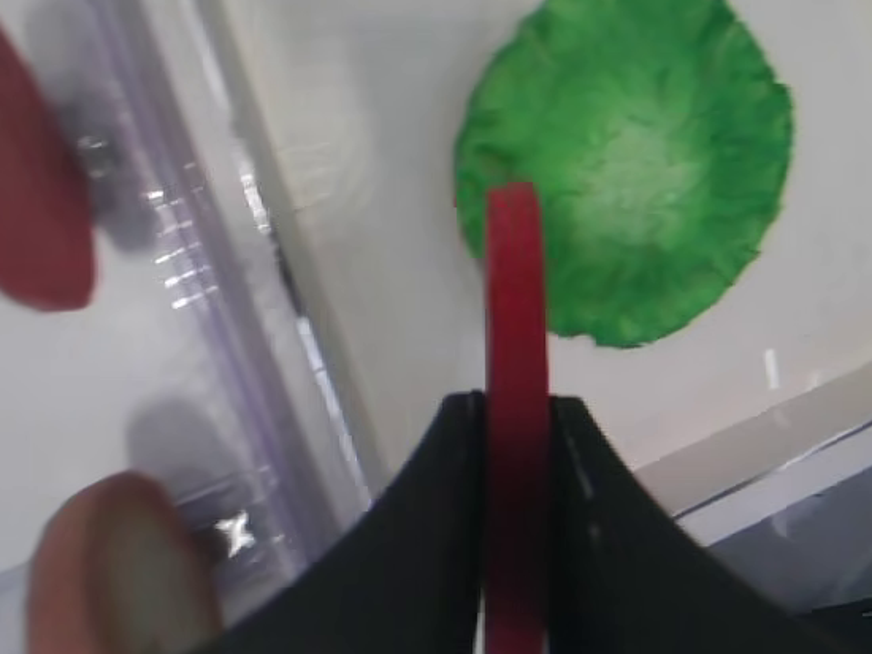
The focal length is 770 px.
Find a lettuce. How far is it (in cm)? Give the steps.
Pixel: (634, 159)
Edge pixels: (511, 39), (745, 269)
Apparent span = sqrt((745 - 511)**2 + (269 - 39)**2) = 328 px
Actual span ~ 11.5 cm
Distance from the camera = focal length * actual span / apparent span = 770 * 11.5 / 328 = 27.0 cm
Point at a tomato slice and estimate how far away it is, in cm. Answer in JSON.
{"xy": [516, 315], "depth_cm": 10.4}
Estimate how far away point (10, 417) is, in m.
0.238
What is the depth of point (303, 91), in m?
0.248
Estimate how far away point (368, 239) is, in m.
0.260
